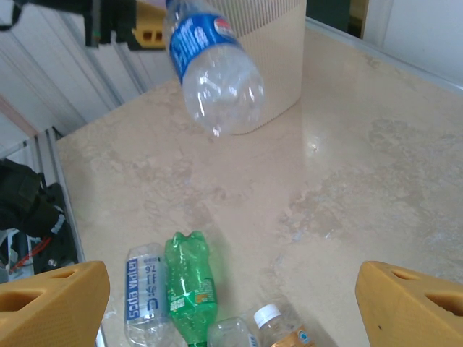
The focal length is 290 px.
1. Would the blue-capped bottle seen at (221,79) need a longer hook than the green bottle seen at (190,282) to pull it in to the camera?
no
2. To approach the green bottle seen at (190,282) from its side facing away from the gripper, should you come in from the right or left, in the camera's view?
left
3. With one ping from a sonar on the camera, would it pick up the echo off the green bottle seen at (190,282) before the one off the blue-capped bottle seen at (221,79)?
no
